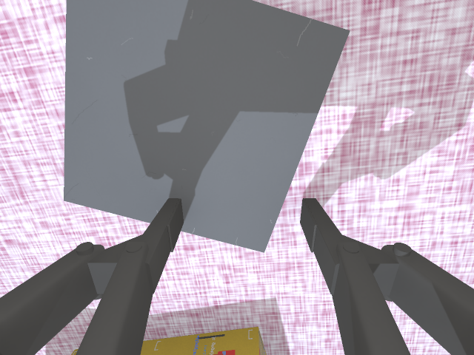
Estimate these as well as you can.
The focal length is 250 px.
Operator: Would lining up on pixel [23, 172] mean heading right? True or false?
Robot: False.
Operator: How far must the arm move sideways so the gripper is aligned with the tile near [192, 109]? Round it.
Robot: 2 centimetres to the left.
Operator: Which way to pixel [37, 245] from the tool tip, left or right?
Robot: Left.
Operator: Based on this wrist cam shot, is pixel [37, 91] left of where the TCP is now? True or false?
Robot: True.
